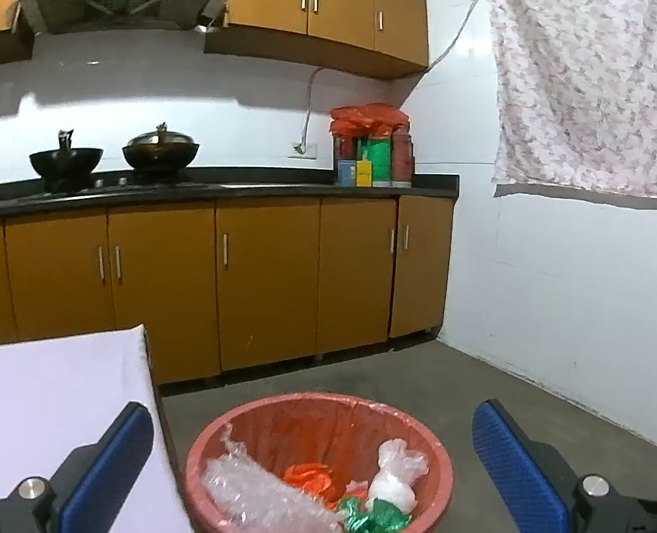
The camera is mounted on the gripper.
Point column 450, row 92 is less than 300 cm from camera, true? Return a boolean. True
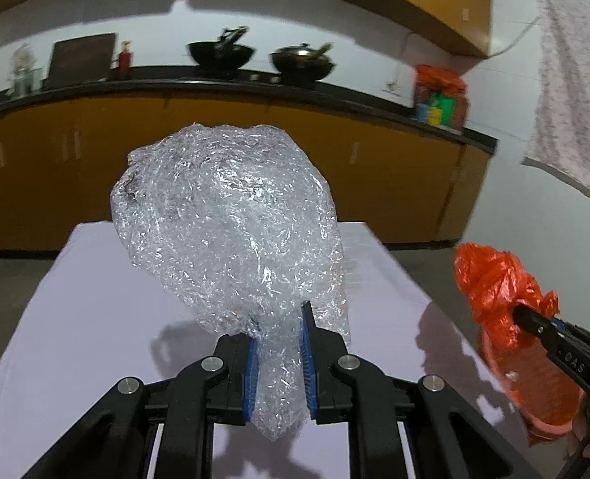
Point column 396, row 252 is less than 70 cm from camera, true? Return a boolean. False
